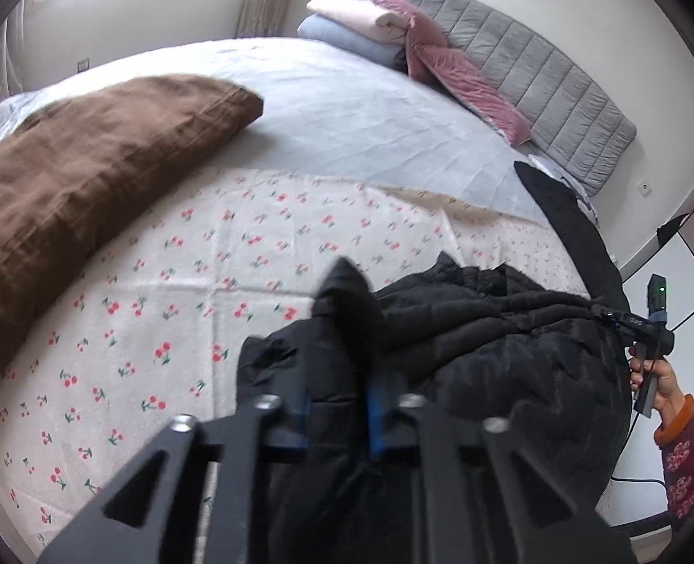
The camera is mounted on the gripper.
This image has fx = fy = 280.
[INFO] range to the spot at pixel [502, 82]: 42.9 in
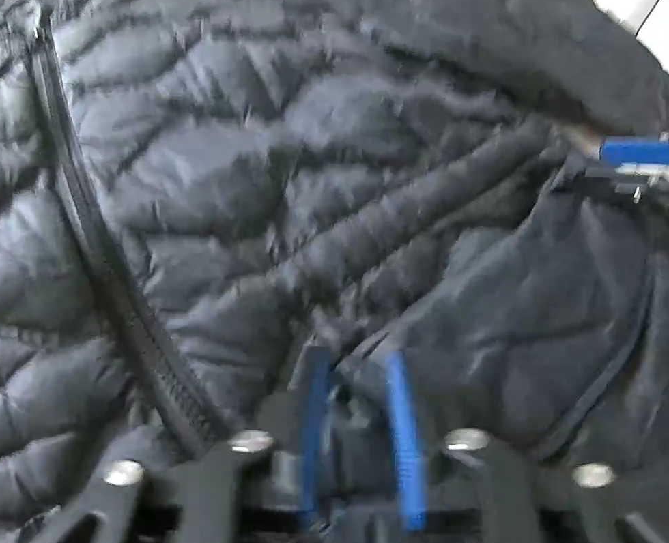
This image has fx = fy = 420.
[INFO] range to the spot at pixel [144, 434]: 4.4 in
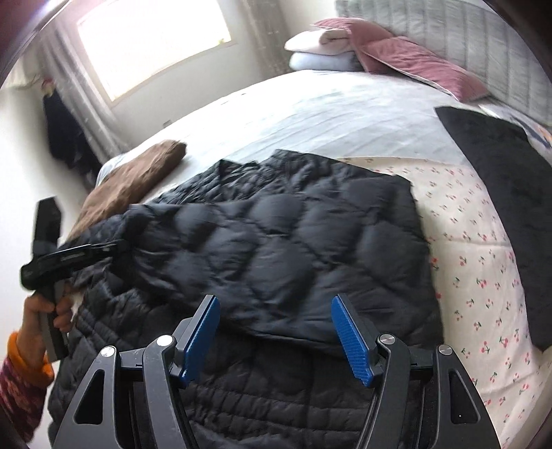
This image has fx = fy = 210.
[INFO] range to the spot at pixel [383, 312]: 6.2 in
